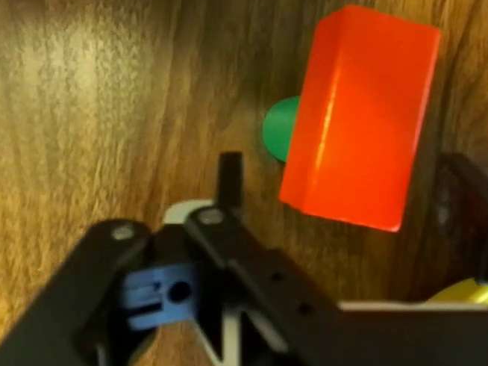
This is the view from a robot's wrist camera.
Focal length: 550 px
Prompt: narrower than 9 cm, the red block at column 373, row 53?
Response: Yep

